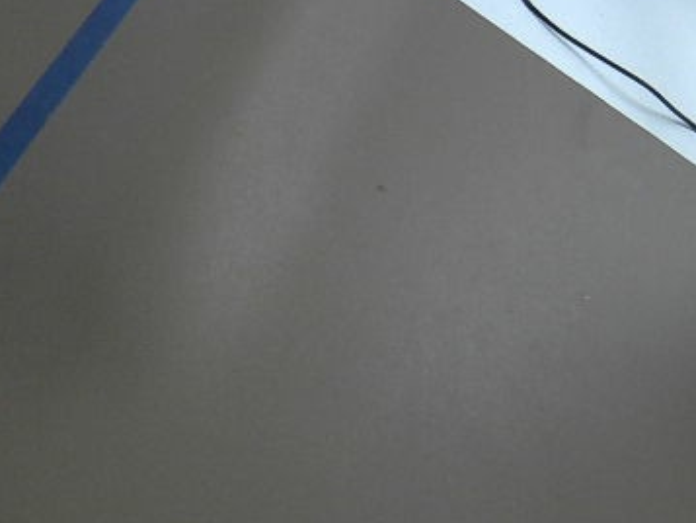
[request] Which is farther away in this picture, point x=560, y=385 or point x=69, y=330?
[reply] Point x=560, y=385
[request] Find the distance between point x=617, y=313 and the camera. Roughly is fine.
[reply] 386 mm
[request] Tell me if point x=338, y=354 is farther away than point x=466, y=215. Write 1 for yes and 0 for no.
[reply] 0
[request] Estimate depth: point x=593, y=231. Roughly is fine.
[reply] 398 mm
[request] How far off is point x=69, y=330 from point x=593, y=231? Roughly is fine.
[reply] 229 mm
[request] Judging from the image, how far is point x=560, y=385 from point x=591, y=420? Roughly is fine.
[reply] 19 mm
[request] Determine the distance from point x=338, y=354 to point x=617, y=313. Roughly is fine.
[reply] 136 mm
